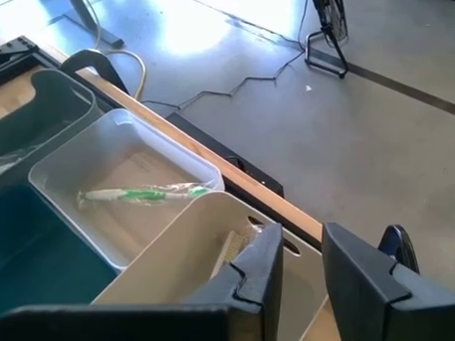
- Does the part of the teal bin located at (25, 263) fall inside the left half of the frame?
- yes
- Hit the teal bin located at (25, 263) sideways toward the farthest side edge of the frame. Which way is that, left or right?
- right
